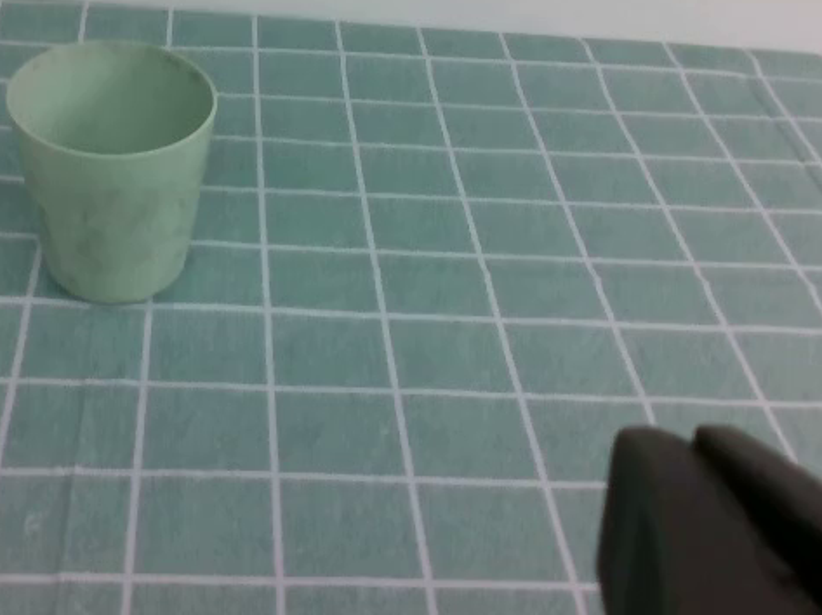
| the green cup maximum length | 0.11 m |
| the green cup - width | 0.07 m |
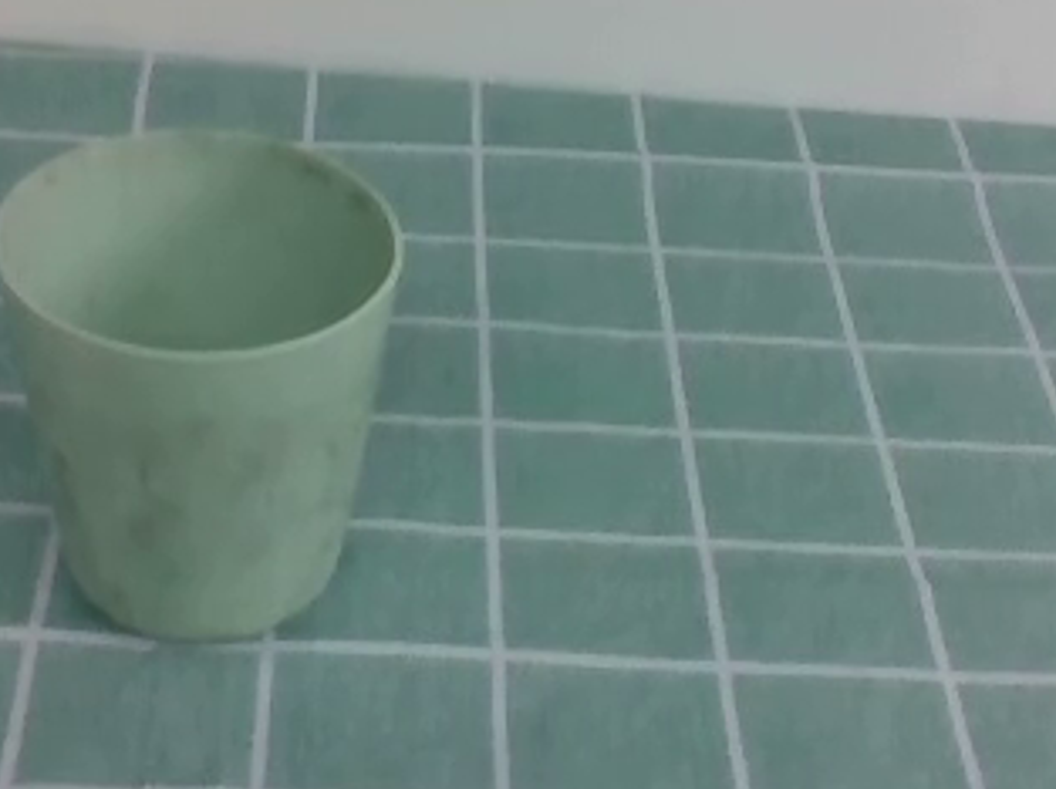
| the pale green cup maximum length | 0.11 m |
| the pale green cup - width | 0.07 m |
